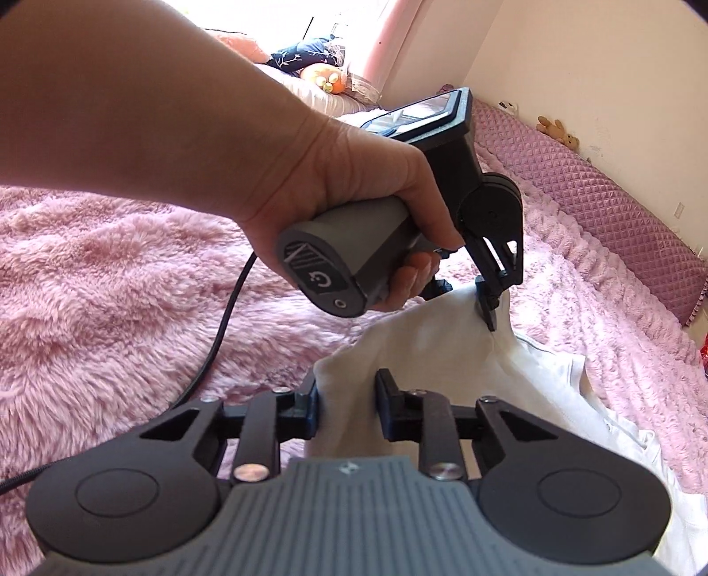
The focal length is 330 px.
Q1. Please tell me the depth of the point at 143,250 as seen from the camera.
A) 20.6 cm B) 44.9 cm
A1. A) 20.6 cm

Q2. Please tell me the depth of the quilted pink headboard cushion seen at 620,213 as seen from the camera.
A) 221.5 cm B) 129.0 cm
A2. B) 129.0 cm

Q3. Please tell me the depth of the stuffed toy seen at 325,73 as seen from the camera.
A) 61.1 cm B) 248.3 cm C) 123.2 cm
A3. C) 123.2 cm

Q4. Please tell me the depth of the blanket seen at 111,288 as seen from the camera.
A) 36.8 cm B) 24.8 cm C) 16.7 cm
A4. C) 16.7 cm

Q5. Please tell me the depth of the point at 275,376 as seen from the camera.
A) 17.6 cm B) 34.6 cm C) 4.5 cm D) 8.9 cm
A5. A) 17.6 cm

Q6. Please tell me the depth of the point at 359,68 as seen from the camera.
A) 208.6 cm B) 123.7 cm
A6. B) 123.7 cm

